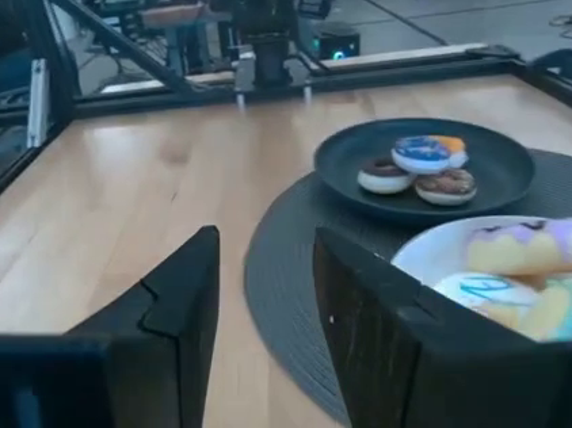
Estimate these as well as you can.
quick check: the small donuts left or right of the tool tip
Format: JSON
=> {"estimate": "right"}
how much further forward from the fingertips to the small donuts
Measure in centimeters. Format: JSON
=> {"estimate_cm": 26.4}
